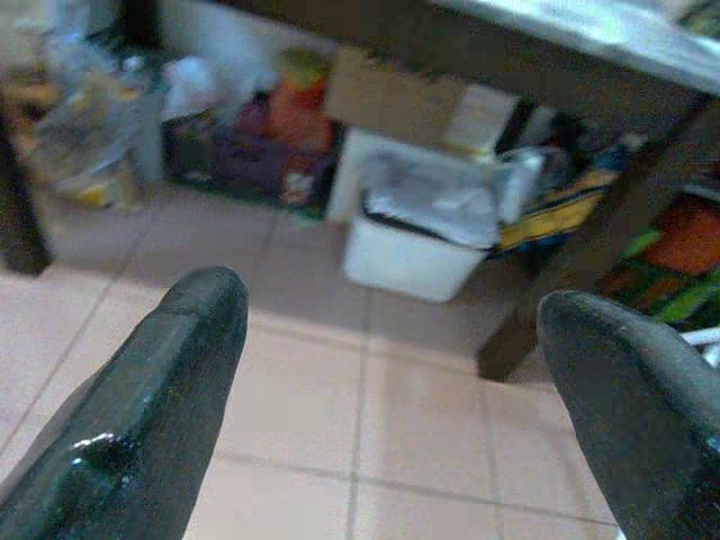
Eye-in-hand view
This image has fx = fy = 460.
The distance between the camera and the spot at pixel (222, 299) comes out to 0.085 m.
The spot at pixel (492, 457) and the spot at pixel (188, 127) are 1.002 m apart.
From where the picture was taken, the spot at pixel (362, 494) is about 0.814 m away.
